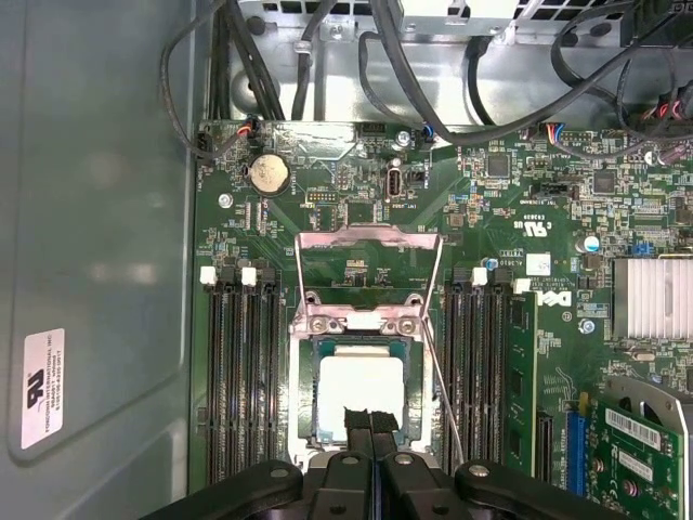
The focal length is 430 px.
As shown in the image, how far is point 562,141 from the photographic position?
0.233m

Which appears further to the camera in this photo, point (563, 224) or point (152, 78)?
point (563, 224)

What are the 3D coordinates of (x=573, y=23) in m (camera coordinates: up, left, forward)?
(0.129, -0.121, 0.225)

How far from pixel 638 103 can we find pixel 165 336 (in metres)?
0.289

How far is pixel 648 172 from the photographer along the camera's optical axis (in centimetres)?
23.3

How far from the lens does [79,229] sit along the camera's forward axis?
0.136 meters

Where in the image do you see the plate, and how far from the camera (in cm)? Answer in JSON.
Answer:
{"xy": [363, 321], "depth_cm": 22.4}

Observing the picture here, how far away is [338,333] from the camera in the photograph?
0.226m

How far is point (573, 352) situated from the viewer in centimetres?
23.0

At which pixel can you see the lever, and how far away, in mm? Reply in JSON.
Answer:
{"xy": [444, 390], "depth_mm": 227}

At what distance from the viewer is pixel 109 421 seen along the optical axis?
0.508 feet

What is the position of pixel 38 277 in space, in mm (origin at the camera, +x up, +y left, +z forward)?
(-3, 85, 117)

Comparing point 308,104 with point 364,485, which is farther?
point 308,104

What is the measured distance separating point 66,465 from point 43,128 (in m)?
0.100

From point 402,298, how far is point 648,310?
12.8 centimetres

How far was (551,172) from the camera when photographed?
233mm

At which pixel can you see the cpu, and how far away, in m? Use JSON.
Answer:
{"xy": [363, 390], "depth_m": 0.220}

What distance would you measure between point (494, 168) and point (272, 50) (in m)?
0.146

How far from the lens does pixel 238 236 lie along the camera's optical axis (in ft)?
0.759
